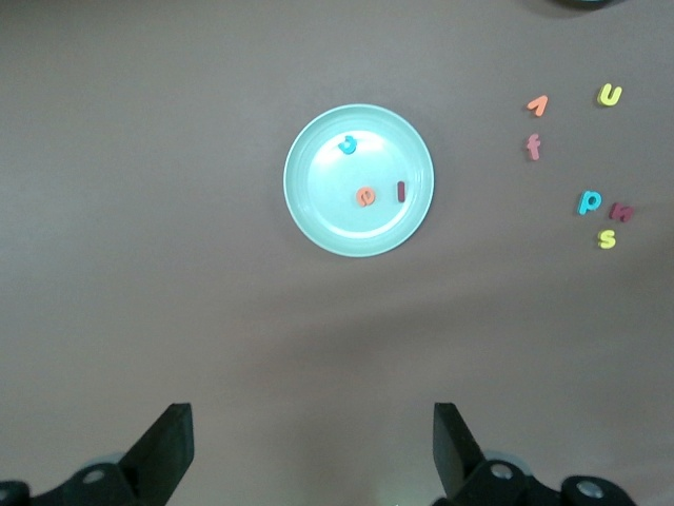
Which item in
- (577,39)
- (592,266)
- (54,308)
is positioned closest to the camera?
(577,39)

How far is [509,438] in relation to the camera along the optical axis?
62.4 centimetres

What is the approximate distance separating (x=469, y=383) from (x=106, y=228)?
58.1cm

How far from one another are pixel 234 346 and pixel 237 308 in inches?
2.38

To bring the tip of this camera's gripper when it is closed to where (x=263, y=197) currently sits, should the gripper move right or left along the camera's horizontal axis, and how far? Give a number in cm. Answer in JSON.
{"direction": "left", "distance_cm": 9.7}

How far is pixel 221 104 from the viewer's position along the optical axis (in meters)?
0.55

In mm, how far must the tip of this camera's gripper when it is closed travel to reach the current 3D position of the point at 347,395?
482

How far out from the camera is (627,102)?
524 mm

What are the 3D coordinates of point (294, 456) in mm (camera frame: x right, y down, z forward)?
(-73, 318, 648)

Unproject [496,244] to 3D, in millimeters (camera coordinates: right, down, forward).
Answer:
(218, -19, 567)

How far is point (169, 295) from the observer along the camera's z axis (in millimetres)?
606

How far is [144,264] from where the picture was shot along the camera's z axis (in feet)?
1.96

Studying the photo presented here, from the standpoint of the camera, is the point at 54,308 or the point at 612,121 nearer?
the point at 612,121

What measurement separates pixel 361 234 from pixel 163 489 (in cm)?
46.2

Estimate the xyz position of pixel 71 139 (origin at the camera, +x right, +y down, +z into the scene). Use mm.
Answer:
(-378, -166, 568)

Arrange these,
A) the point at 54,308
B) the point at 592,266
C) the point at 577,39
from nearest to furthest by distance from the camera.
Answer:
the point at 577,39
the point at 592,266
the point at 54,308

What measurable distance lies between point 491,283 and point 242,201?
1.212ft

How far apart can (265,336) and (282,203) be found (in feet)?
0.65

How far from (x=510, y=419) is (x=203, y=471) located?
49.5cm

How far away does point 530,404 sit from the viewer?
611mm

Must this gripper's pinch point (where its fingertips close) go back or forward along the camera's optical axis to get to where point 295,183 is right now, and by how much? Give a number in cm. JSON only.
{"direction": "forward", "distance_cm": 38.4}

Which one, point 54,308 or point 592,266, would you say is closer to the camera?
point 592,266

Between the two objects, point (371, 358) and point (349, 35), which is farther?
point (371, 358)

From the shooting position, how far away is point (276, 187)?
0.57 meters

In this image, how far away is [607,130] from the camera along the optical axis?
0.53m

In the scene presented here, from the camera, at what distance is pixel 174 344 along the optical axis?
0.62 metres

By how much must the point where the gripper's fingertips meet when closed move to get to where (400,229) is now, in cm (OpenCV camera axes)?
(9.3, -10.1, 39.4)
